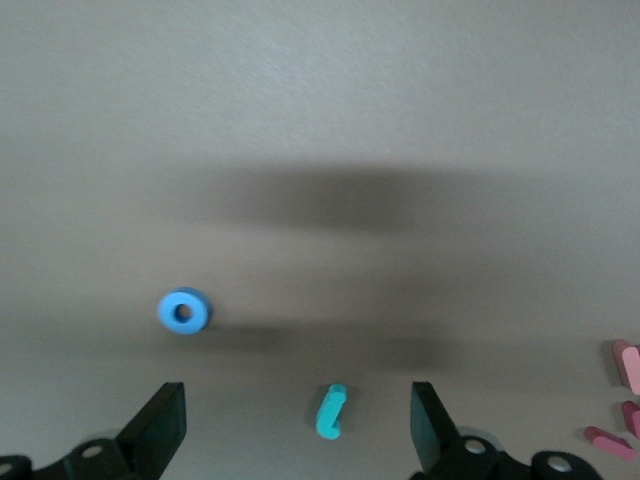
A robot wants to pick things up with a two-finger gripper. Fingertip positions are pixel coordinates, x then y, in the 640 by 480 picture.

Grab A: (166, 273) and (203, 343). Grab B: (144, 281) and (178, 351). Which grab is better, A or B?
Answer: A

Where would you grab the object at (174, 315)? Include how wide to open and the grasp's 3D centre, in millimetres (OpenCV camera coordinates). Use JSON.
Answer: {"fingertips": [[149, 282], [224, 336]], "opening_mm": 49, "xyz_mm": [-74, 36, 211]}

